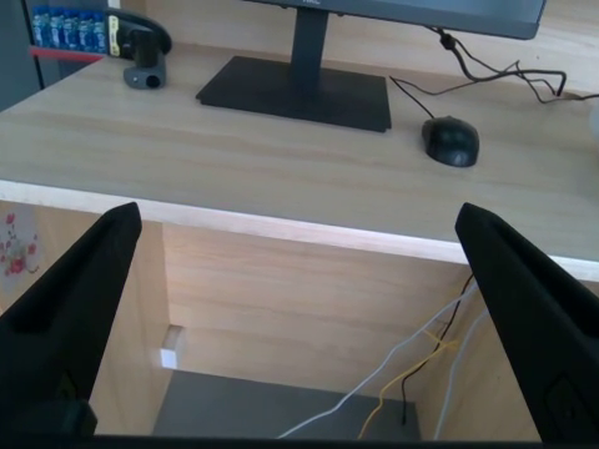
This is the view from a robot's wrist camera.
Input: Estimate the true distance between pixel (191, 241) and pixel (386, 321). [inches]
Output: About 18.6 inches.
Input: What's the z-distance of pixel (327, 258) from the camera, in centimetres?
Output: About 84.4 centimetres.
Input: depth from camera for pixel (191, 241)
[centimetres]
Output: About 83.2 centimetres.
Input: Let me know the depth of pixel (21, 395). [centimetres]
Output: About 6.5 centimetres.
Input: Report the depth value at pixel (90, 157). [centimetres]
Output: About 33.0 centimetres.
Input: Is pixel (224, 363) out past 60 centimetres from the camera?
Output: Yes.
